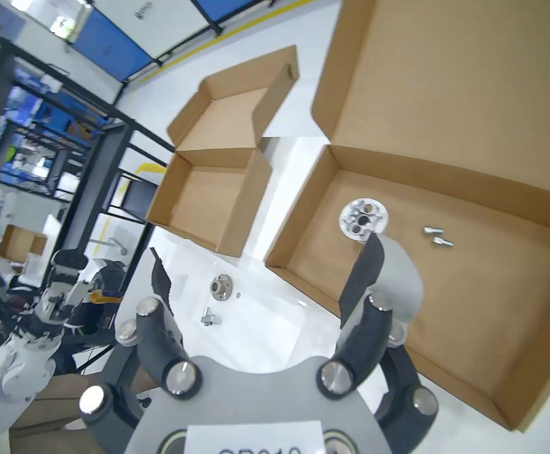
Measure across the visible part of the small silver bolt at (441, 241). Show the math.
Real span: about 2.5 cm
Endpoints: (432, 239), (453, 244)
Apparent span = sqrt((453 - 432)^2 + (244 - 239)^2) = 22 px
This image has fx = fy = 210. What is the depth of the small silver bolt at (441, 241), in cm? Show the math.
Depth = focal length * real span / apparent span = 210 * 2.5 / 22 = 23.9 cm
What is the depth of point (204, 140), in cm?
53.0
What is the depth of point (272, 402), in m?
0.052
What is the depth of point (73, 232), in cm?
72.4
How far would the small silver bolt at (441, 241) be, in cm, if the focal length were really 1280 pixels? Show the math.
Depth = focal length * real span / apparent span = 1280 * 2.5 / 22 = 145.5 cm
